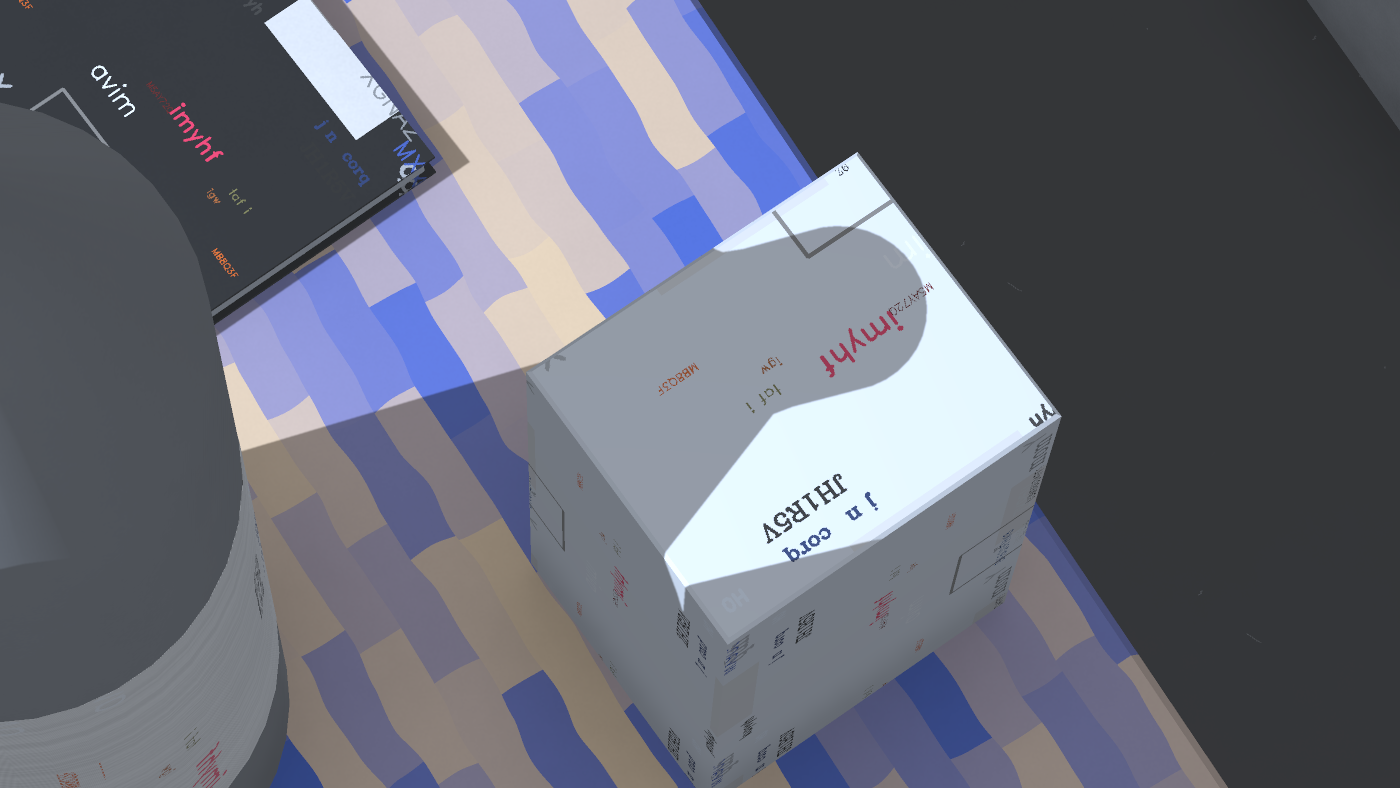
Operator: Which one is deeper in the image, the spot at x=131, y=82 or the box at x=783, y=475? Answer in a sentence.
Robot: The farther one is the spot at x=131, y=82.
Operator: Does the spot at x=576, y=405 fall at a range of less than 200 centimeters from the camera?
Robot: yes
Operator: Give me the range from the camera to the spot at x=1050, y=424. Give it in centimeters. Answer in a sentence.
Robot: The depth is 91.2 centimeters.
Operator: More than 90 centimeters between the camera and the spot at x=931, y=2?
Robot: yes
